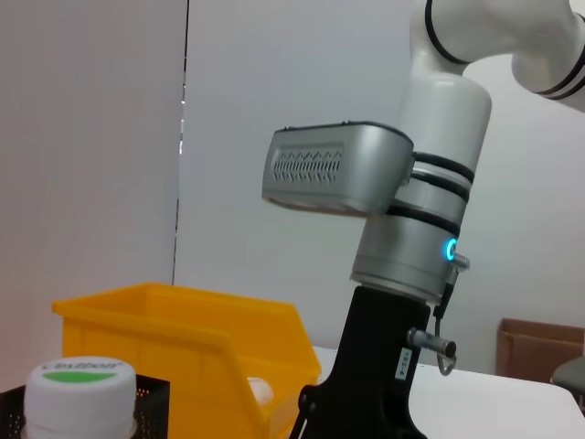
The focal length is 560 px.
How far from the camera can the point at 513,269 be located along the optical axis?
2.58 metres

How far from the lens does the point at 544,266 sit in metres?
2.55

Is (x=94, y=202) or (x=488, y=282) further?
(x=488, y=282)

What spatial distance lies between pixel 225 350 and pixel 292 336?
12.8 cm

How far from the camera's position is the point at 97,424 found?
162 millimetres

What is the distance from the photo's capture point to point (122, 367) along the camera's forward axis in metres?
0.18

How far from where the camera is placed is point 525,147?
2.51 metres

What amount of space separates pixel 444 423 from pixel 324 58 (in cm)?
53.6

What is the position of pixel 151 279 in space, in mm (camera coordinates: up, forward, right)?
(-88, 858, -207)

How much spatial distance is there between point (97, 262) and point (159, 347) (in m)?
0.29

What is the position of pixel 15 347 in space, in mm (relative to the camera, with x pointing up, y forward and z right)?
(-134, 603, -291)

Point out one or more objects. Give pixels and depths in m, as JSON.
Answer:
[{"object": "yellow trash can", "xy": [184, 330], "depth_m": 0.455}]

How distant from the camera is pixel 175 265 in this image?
92.4 cm

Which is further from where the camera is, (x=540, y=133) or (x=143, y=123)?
(x=540, y=133)

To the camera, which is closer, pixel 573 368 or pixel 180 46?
pixel 180 46

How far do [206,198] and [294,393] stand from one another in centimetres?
47.0

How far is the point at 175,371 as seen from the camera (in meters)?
0.47

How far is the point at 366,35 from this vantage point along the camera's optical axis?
2.712ft
